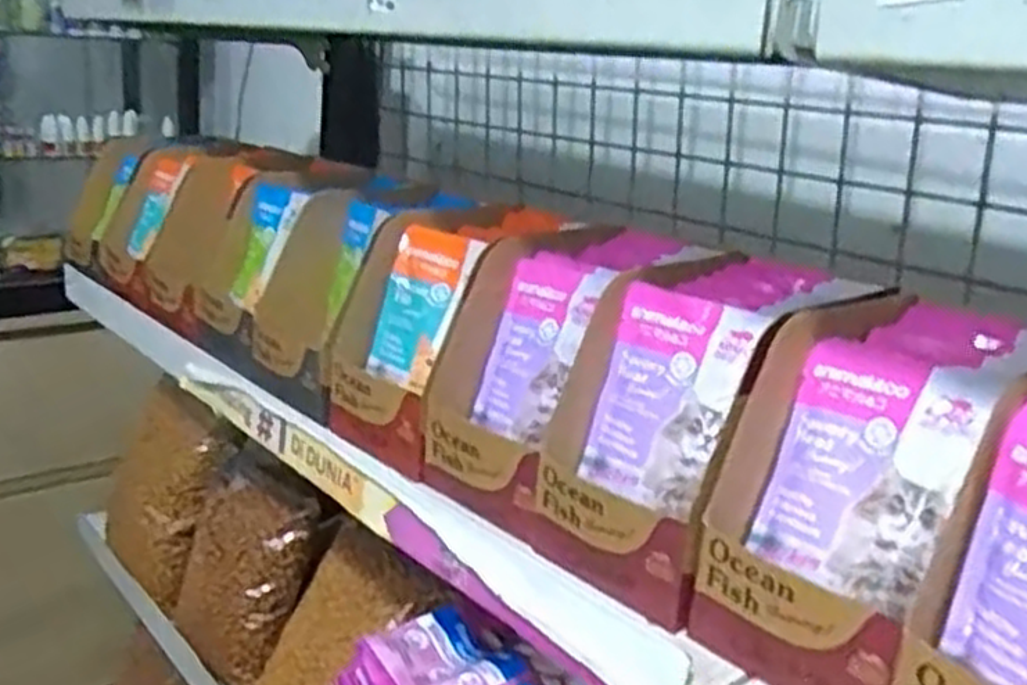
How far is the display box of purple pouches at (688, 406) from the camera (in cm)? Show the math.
Opposite edges: (777, 261), (581, 578)
True size ≈ 21.1 cm
Apparent size = √((777 - 581)² + (578 - 261)²) = 373 px
Focal length ≈ 970 px
Depth = focal length · true size / apparent size = 970 · 21.1 / 373 = 54.9 cm
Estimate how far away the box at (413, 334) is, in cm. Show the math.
Opposite edges: (518, 205), (372, 456)
True size ≈ 20.7 cm
Apparent size = √((518 - 372)² + (456 - 205)²) = 290 px
Depth = focal length · true size / apparent size = 970 · 20.7 / 290 = 69.2 cm
